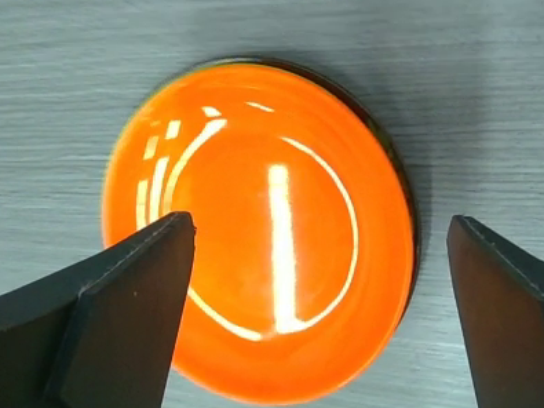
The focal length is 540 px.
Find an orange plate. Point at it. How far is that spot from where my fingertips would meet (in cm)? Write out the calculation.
Where the fingertips would meet: pixel (318, 226), depth ≈ 14.9 cm
Orange plate: pixel (291, 189), depth ≈ 24.3 cm
Forward = object depth - fingertip depth = 24.3 - 14.9 = 9.4 cm
Right of the fingertips ≈ -1.4 cm
Down from the fingertips ≈ -0.5 cm
Total distance = sqrt(forward^2 + right^2 + down^2) = sqrt(9.4^2 + (-1.4)^2 + (-0.5)^2) = 9.5 cm
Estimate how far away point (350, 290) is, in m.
0.232
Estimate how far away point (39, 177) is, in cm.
30.6
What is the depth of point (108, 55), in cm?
28.1
